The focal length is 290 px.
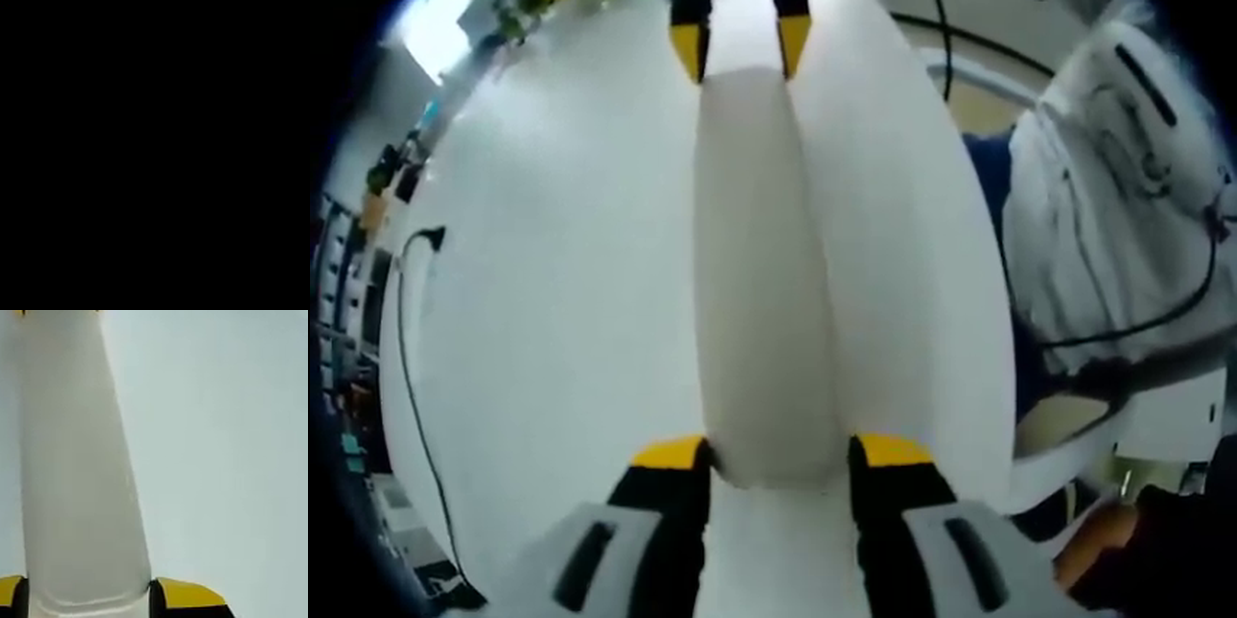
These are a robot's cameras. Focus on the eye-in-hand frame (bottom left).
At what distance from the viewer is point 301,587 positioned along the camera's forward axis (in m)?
0.170

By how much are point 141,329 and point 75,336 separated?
9.4cm

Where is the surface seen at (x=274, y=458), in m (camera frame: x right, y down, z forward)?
(0.096, -0.004, 0.212)

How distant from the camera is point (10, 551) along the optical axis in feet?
0.450

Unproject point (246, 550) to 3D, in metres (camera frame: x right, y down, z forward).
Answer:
(0.061, 0.055, 0.173)

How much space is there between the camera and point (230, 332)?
0.917 feet

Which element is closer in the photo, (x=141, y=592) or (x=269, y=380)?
(x=141, y=592)

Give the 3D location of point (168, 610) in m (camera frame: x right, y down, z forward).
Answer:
(0.007, 0.049, 0.089)

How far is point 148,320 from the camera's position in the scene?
0.835 feet

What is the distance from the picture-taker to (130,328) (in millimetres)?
242

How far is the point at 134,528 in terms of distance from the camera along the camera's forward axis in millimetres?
120

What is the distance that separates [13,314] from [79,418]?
172 millimetres

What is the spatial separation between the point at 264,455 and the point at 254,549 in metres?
0.074

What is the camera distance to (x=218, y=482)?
190mm

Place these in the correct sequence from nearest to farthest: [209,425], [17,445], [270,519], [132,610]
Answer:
[132,610], [17,445], [270,519], [209,425]

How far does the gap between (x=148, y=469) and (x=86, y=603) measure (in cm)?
9.8

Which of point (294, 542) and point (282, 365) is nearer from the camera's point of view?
point (294, 542)

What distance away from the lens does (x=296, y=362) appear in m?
0.289

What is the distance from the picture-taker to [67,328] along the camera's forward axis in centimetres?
17.3

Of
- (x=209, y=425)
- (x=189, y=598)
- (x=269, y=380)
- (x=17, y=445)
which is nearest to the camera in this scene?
(x=189, y=598)

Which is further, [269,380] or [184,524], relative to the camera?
[269,380]

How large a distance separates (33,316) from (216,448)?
0.536 ft

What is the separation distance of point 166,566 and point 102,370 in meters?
0.118
